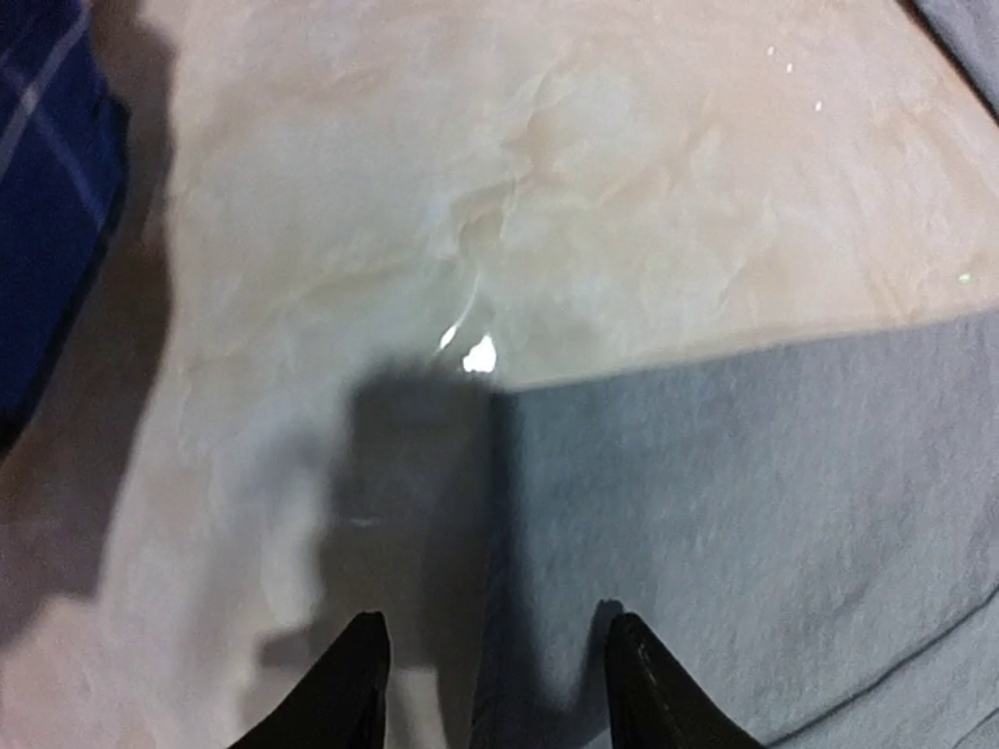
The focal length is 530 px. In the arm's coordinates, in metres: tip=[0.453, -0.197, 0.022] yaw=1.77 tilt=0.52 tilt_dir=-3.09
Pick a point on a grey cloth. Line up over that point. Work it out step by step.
Grey cloth: pixel (789, 503)
Where the gripper would land: (489, 601)
Error right in the image ≈ 0.079 m
Error up in the image ≈ 0.019 m
Image right, in the arm's axes = (cos(yaw), sin(yaw)) = (cos(1.77), sin(1.77)) = (-0.198, 0.980)
Image up, in the arm's axes = (-sin(yaw), cos(yaw)) = (-0.980, -0.198)
Move = error right × image right + error up × image up = 0.079 × (-0.198, 0.980) + 0.019 × (-0.980, -0.198) = (-0.034, 0.074) m
New position = tip + move = (0.453, -0.197) + (-0.034, 0.074) = (0.419, -0.123) m
Length of the move = √((-0.034)² + 0.074²) = 0.081 m
Already lined up (within 0.02 m)? 0.081 ≥ 0.02, so no
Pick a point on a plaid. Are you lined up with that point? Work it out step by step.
Plaid: pixel (60, 117)
Where the gripper would land: (489, 601)
Error right in the image ≈ -0.080 m
Error up in the image ≈ 0.094 m
Image right, in the arm's axes = (cos(yaw), sin(yaw)) = (cos(1.77), sin(1.77)) = (-0.198, 0.980)
Image up, in the arm's axes = (-sin(yaw), cos(yaw)) = (-0.980, -0.198)
Move = error right × image right + error up × image up = -0.080 × (-0.198, 0.980) + 0.094 × (-0.980, -0.198) = (-0.076, -0.097) m
New position = tip + move = (0.453, -0.197) + (-0.076, -0.097) = (0.377, -0.294) m
Length of the move = √((-0.076)² + (-0.097)²) = 0.123 m
Lined up (within 0.02 m)? 0.123 ≥ 0.02, so no
